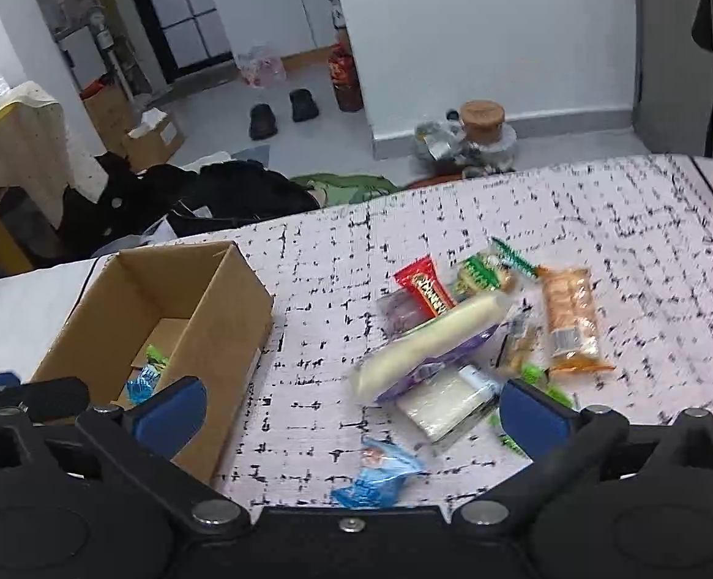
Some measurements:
Query: What's the distance from my viewpoint to the blue packet at x=376, y=474?
Result: approximately 1 foot
Query: I need the actual distance from the spot at pixel x=612, y=387 to the spot at pixel x=142, y=10, not the on-screen one.
Result: approximately 11 feet
Query: the spot at pixel x=602, y=138 further than 10 feet from cam
Result: no
Query: Which object has the greater depth, the spot at pixel x=97, y=250 or the spot at pixel x=240, y=76?
Result: the spot at pixel x=240, y=76
Query: camera to the spot at pixel x=142, y=10 distance pls
Result: approximately 8 feet
